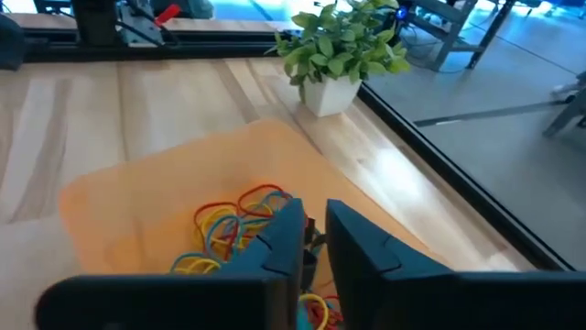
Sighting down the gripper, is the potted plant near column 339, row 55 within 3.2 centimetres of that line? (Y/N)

N

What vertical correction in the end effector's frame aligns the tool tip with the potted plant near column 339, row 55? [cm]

Move 5.2 centimetres up.

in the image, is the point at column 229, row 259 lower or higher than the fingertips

The point at column 229, row 259 is lower in the image.

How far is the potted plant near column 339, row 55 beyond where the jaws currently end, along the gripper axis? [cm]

It's 27.2 centimetres.

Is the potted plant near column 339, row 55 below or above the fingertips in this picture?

In the picture, the potted plant near column 339, row 55 is above the fingertips.

